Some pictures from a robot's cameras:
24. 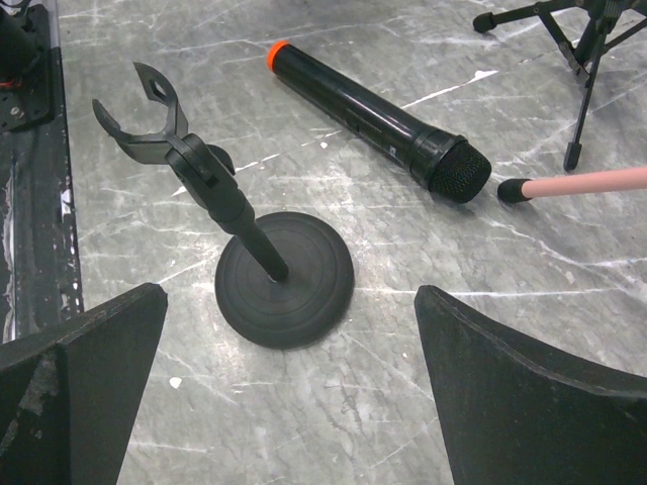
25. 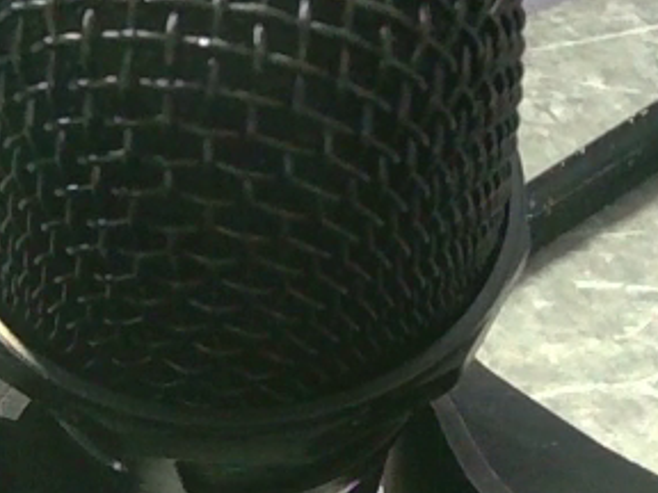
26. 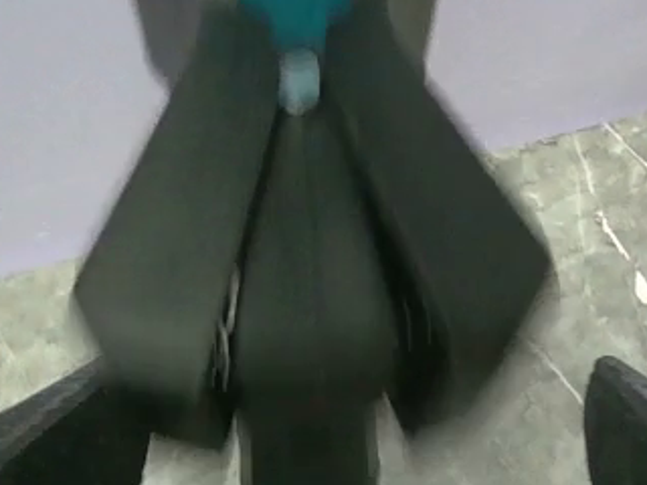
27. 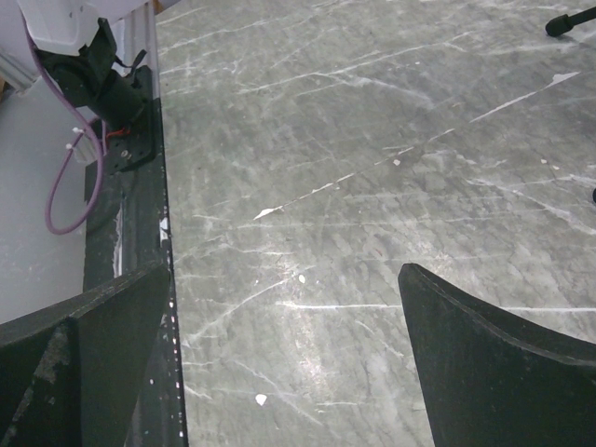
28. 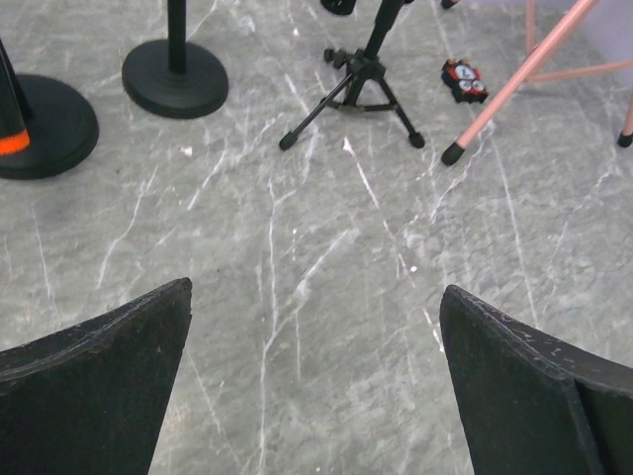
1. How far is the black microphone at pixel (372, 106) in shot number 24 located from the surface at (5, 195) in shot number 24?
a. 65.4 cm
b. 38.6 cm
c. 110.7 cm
b
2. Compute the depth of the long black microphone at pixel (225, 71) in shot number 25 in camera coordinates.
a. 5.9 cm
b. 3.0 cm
a
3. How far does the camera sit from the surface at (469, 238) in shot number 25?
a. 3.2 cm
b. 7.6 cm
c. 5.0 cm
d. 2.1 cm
b
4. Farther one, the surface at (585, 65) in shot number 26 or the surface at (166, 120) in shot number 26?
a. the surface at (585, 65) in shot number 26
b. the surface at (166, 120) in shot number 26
a
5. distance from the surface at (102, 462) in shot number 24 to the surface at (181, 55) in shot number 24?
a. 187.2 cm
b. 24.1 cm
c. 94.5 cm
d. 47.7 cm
d
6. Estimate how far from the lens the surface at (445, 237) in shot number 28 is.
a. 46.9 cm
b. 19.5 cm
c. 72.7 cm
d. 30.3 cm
a
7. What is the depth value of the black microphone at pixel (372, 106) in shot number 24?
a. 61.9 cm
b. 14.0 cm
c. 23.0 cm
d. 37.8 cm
d
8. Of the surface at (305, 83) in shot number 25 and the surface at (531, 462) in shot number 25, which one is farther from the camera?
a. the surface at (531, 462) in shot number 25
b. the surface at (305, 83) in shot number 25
a
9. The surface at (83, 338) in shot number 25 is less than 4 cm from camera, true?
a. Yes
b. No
b
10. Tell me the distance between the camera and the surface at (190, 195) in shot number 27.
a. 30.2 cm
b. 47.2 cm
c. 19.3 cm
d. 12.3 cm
b
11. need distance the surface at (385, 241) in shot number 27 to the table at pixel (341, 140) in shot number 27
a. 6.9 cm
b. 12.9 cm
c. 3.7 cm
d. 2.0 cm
b
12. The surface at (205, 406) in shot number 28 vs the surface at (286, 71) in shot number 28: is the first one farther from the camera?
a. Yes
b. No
b
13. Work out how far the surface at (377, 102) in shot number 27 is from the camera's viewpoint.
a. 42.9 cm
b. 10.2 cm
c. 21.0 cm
a
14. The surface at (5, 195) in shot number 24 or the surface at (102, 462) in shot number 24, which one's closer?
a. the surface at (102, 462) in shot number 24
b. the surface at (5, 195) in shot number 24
a
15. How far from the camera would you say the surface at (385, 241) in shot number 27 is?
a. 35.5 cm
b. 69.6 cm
a
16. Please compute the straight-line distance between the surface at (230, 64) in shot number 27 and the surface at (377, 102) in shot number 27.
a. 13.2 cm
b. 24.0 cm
b
